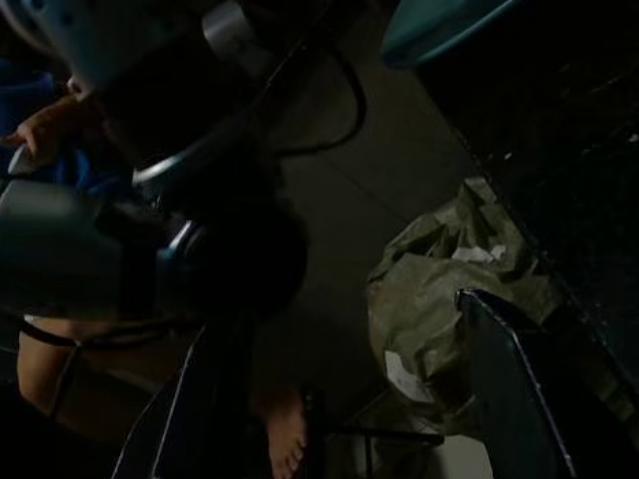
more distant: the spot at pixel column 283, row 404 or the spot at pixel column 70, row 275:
the spot at pixel column 283, row 404
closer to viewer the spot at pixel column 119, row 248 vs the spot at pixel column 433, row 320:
the spot at pixel column 119, row 248
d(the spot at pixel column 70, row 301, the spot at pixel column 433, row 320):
71.7 cm
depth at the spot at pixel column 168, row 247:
28.0 cm
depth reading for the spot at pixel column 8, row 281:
26.7 cm
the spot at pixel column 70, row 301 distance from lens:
27.8 cm
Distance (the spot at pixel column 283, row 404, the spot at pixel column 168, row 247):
88.2 cm
